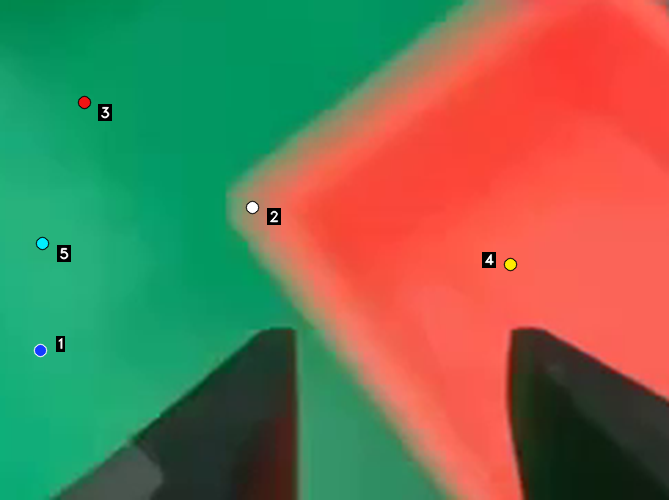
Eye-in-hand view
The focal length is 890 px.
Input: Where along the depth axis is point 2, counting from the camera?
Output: 13.0 inches.
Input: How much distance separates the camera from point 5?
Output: 13.5 inches.
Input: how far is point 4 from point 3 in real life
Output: 7.6 inches.
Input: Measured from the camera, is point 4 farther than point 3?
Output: No.
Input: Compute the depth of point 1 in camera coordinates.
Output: 12.9 inches.
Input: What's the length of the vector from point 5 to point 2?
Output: 3.3 inches.
